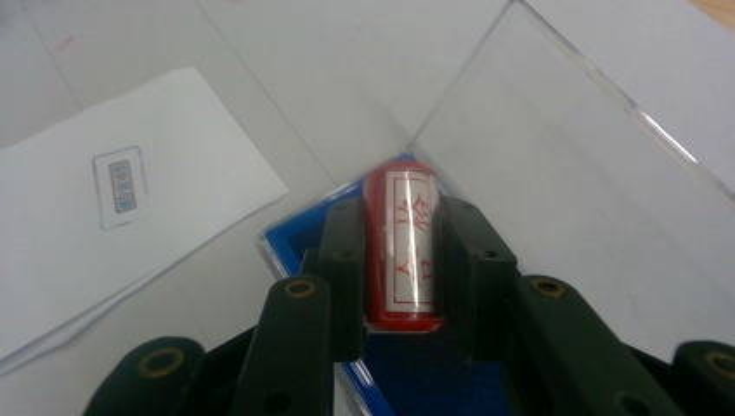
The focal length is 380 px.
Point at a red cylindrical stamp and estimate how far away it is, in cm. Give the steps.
Location: (401, 186)
Opposite edges: (402, 161), (404, 330)
Apparent span = √((404 - 402)² + (330 - 161)²) = 169 px
Physical span ≈ 4.3 cm
Depth = focal length · physical span / apparent span = 380 · 4.3 / 169 = 9.7 cm
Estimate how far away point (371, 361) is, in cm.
15.4
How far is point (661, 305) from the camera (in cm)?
18.6
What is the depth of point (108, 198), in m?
0.188
